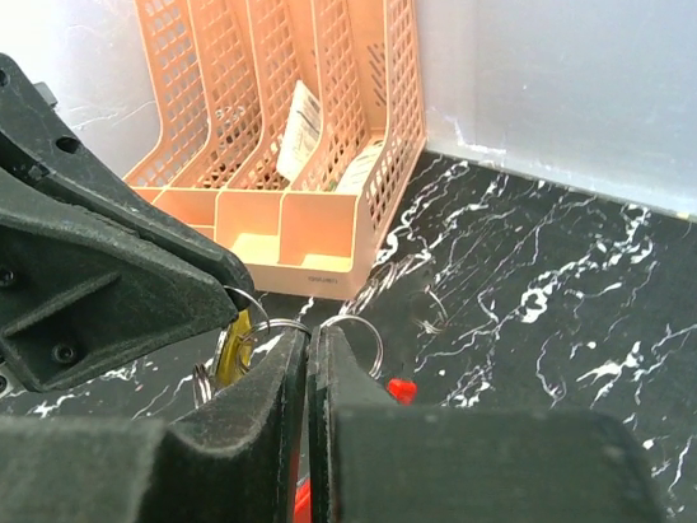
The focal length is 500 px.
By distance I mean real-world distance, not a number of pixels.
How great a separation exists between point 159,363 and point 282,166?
0.26 metres

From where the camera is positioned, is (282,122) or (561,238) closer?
(561,238)

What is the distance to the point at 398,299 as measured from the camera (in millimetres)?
498

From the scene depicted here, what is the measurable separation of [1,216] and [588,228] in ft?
1.71

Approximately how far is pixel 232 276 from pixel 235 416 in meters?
0.06

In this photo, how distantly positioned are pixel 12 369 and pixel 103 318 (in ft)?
0.12

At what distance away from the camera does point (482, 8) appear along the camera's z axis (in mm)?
562

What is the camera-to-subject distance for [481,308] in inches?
18.47

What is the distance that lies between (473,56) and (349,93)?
0.519ft

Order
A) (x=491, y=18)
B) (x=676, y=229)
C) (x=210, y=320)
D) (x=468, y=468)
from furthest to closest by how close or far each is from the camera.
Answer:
1. (x=491, y=18)
2. (x=676, y=229)
3. (x=210, y=320)
4. (x=468, y=468)

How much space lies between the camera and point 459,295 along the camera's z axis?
1.597ft

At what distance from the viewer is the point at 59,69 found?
634 millimetres

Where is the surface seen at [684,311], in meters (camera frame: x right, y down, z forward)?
(0.284, 0.042, 0.424)

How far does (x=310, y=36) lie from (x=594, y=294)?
46.4 centimetres

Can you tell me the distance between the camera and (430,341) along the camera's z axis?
1.485ft

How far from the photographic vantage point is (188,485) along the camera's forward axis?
4.2 cm

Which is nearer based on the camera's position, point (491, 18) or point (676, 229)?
point (676, 229)

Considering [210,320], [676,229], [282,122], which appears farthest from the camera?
[282,122]

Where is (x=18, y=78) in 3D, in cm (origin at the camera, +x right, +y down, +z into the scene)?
(-10.6, -5.9, 15.9)

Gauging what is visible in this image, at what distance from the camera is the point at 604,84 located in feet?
1.71

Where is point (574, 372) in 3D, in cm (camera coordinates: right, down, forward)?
(18.1, 8.9, 40.1)

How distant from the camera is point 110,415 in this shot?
0.46m

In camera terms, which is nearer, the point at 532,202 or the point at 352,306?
the point at 352,306
